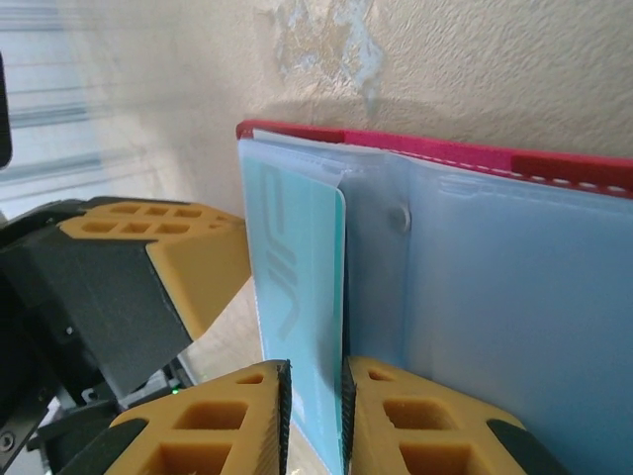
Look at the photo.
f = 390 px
Query: Along the horizontal axis of the image, is the open holder located at column 514, row 298 left or right of the teal card located at column 298, row 268?
A) right B) left
Result: A
Query: With respect to the camera, is the open holder located at column 514, row 298 moved farther or closer when it's brought to the teal card located at column 298, row 268?
A) closer B) farther
Result: B
